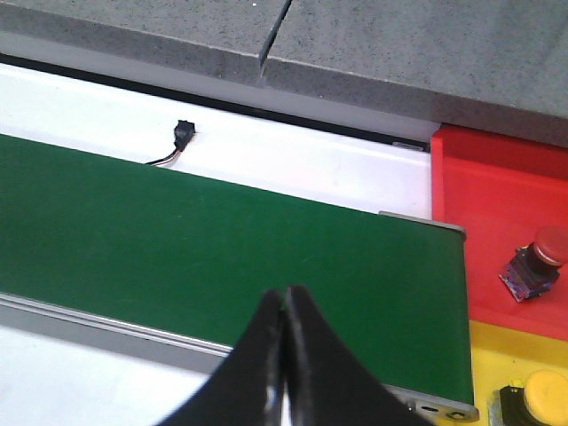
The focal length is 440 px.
**Question:** What's the sideways correction so the jaws line up with the red plastic tray seen at 483,222, in millimeters?
**Answer:** right 218 millimetres

**Question:** Give me the in-plane correction for aiming the gripper at the yellow tray seen at 498,351. [millimeters]
**Answer:** right 188 millimetres, then down 190 millimetres

